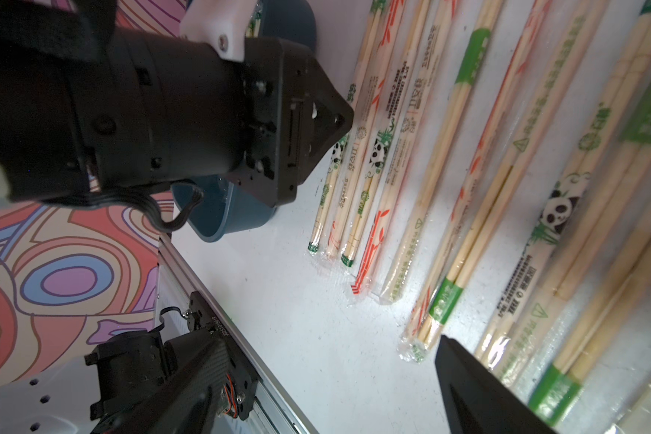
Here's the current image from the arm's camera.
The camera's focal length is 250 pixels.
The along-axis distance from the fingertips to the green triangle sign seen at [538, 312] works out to 3.4 centimetres.
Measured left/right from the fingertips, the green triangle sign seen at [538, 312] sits 10.6 centimetres right.
